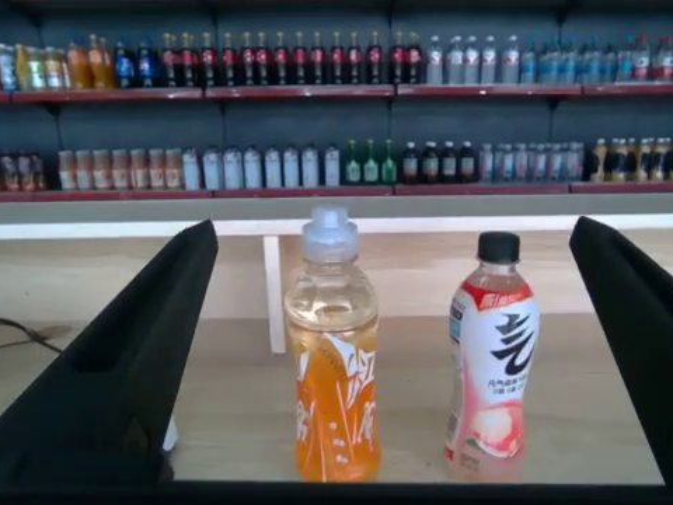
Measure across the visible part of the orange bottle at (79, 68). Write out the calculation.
Actual size ≈ 15.6 cm
Edge pixels: (79, 46), (79, 89)
Size in the image = 89 - 46 = 43 px
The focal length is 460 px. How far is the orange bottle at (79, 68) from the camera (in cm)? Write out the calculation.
Depth = focal length · actual size / size in the image = 460 · 15.6 / 43 = 166.9 cm
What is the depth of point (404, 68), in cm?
186.2
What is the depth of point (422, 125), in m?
2.074
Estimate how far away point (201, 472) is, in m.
0.406
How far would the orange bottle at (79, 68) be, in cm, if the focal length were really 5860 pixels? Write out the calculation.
Depth = focal length · actual size / size in the image = 5860 · 15.6 / 43 = 2126.0 cm
